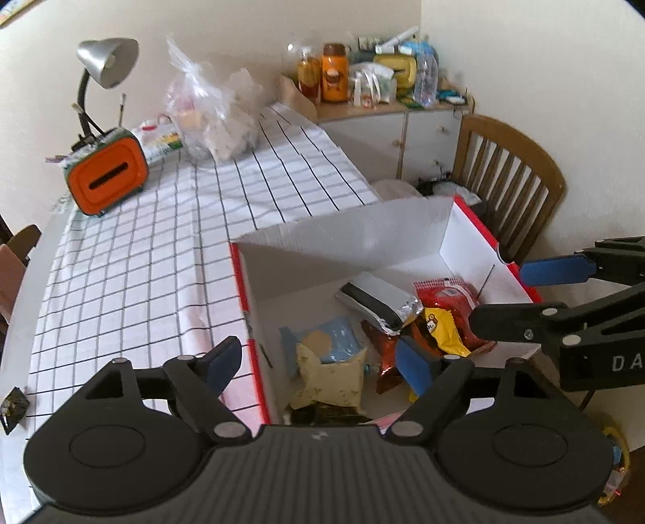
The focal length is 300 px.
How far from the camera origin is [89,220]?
54.4 cm

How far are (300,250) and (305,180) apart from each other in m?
0.272

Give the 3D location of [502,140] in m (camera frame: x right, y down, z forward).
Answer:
(0.585, -0.399, 0.798)

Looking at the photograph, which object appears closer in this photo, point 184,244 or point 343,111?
point 184,244

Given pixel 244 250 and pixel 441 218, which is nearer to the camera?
pixel 244 250

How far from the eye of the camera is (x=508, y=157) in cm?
81.7

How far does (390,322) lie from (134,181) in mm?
616

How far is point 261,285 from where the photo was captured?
1.207 feet

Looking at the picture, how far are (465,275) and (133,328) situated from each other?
46.7 centimetres

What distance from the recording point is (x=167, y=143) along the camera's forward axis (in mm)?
728

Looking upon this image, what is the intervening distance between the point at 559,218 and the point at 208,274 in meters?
0.918

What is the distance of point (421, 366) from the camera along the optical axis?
0.356ft

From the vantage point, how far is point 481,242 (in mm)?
320

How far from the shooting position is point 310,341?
32.9 centimetres

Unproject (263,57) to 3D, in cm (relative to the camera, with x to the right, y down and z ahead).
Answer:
(-19.6, -68.5, 82.9)

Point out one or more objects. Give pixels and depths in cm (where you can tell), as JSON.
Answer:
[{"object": "desk lamp", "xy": [107, 60], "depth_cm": 43.4}, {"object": "cluttered cabinet", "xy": [387, 128], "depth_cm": 84.3}, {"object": "blue pack", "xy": [338, 343], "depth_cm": 33.6}, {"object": "orange tissue box", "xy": [107, 178], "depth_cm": 51.5}, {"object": "yellow pack", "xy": [443, 326], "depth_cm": 27.6}, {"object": "clear plastic bag", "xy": [213, 112]}]

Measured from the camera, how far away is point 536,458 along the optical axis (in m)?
0.040

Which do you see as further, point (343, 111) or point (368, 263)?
point (343, 111)
